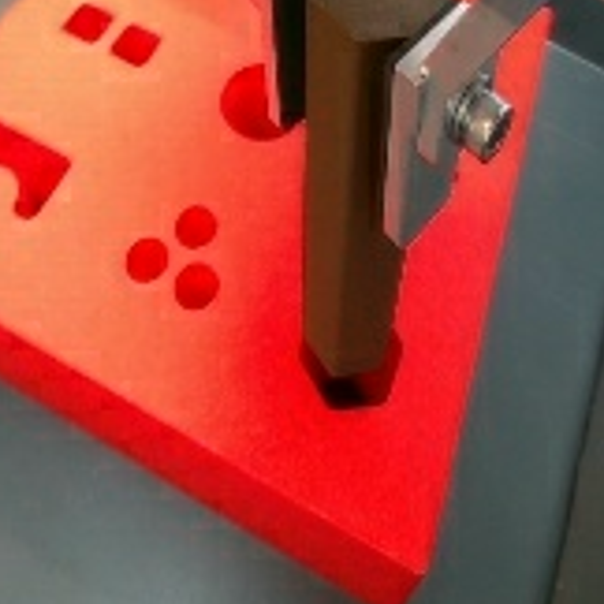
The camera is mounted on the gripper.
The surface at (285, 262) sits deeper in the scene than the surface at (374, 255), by 55 mm.
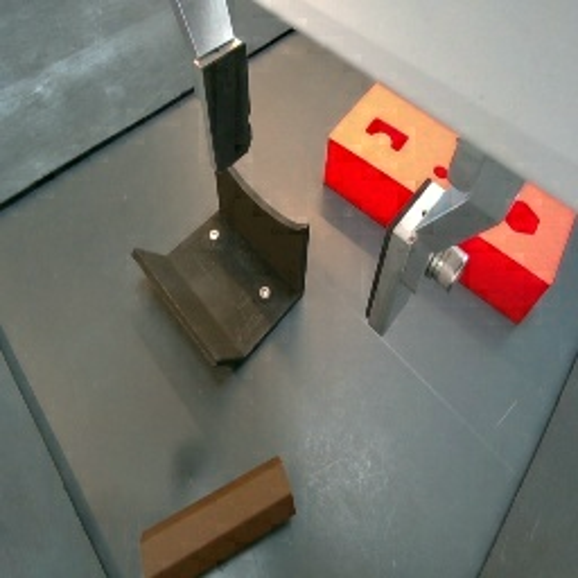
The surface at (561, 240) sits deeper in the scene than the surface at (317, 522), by 58 mm.
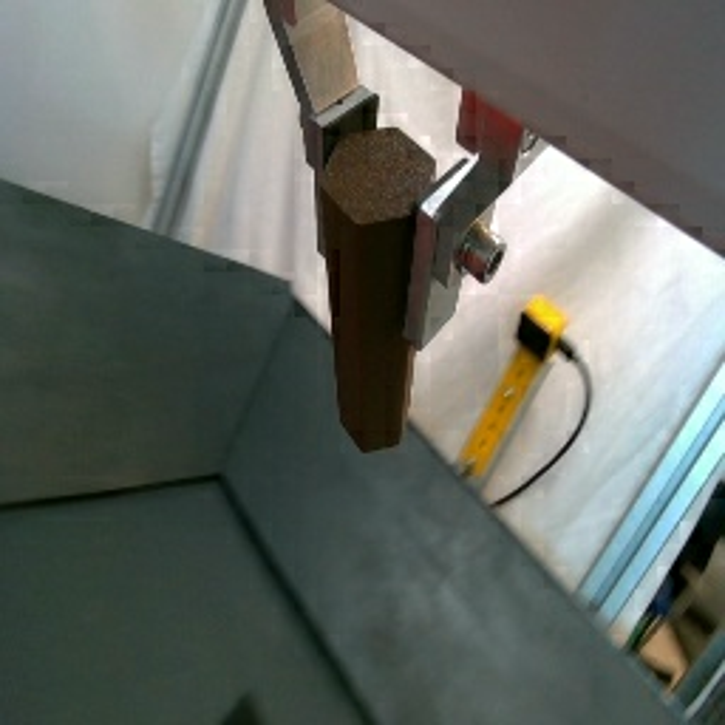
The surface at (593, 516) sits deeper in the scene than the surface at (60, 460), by 126 mm.
